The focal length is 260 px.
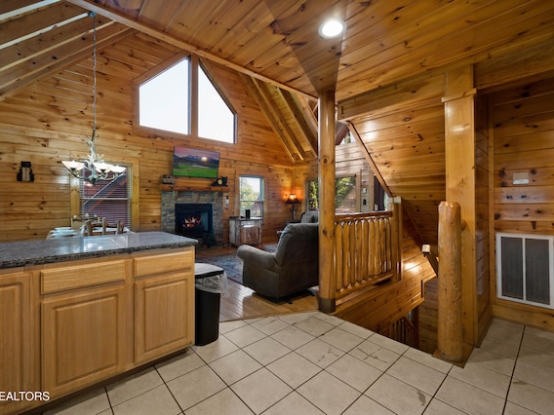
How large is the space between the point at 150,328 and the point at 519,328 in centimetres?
326

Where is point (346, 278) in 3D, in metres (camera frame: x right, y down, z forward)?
(0.80, 0.81, 2.94)

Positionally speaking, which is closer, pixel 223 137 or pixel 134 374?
pixel 134 374

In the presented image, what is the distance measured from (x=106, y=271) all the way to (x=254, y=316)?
5.09 ft

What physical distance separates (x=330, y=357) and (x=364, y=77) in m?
2.54

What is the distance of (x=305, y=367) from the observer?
1856 mm

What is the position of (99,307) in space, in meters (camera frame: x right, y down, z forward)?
(-1.10, 0.62, 1.58)

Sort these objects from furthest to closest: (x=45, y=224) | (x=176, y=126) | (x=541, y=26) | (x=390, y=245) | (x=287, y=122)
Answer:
(x=287, y=122) > (x=176, y=126) > (x=45, y=224) > (x=390, y=245) > (x=541, y=26)

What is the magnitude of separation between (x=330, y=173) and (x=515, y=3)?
5.64 ft

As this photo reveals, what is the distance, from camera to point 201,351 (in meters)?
2.06

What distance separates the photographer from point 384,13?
165 cm

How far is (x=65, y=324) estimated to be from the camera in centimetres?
147

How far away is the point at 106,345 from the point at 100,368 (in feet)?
0.45

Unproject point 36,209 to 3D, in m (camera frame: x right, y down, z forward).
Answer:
(-4.34, 0.04, 4.58)

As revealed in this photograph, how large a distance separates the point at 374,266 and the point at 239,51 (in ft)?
9.43

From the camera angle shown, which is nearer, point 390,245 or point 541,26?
point 541,26

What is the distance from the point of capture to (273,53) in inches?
85.1

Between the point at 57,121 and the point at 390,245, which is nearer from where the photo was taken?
the point at 390,245

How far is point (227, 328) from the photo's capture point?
2.41 meters

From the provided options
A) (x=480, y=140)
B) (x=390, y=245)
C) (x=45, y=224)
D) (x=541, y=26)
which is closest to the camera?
(x=541, y=26)

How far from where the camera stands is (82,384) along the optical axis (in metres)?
1.52

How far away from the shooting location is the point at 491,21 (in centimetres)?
169

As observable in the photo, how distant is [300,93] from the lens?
9.66 ft
